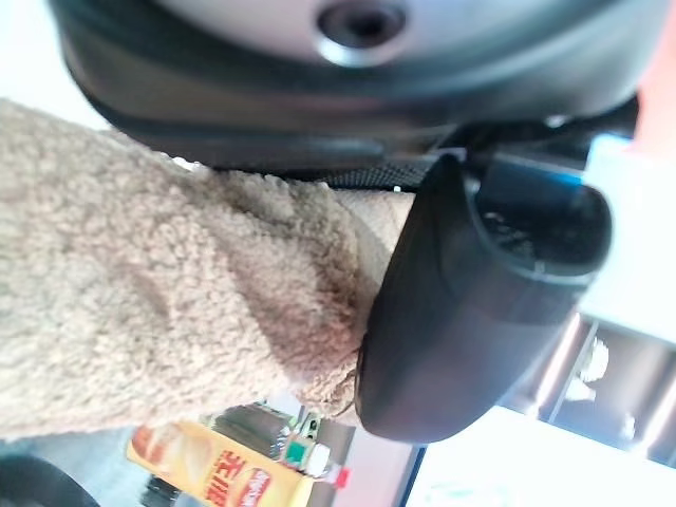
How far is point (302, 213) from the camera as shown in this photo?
70 millimetres

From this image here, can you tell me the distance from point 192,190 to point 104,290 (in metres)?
0.032

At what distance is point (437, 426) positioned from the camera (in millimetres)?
77

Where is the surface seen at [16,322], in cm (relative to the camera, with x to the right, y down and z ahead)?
(-7.3, 1.2, 6.8)

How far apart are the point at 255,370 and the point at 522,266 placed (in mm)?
60

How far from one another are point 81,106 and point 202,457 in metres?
0.321

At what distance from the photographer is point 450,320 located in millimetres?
60

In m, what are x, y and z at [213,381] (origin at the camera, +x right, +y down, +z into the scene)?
(-0.033, 0.027, 0.075)

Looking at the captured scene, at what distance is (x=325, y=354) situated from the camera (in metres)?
0.076

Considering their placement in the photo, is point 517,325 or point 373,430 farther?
point 373,430

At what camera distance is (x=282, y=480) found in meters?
0.318

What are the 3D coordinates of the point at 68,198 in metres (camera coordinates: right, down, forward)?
(-0.064, -0.015, 0.072)

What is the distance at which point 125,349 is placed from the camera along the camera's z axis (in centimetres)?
7.8

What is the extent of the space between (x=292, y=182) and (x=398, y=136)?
0.025 meters

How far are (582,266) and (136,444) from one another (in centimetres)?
42.3

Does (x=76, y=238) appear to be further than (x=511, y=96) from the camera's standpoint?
Yes

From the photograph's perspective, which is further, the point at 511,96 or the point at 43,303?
the point at 43,303

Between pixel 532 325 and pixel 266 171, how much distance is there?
0.062 metres

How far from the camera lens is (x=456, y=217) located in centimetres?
5.6

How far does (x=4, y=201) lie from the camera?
0.218 feet

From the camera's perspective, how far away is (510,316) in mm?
55
